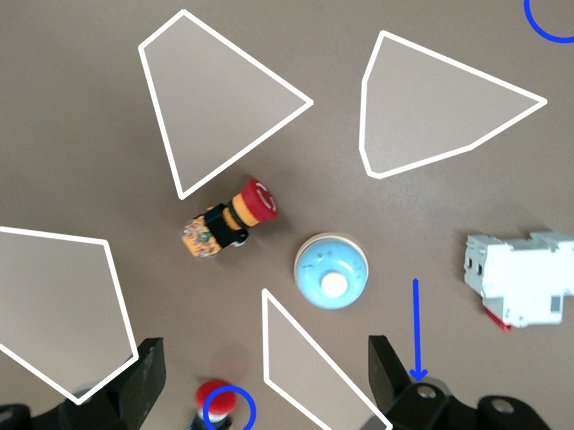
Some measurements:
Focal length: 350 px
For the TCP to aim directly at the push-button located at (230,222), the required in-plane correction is 0.036 m to the left and 0.041 m up.
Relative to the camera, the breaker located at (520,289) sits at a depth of 0.269 m.
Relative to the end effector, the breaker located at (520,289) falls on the right.
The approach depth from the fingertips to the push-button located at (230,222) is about 0.123 m.
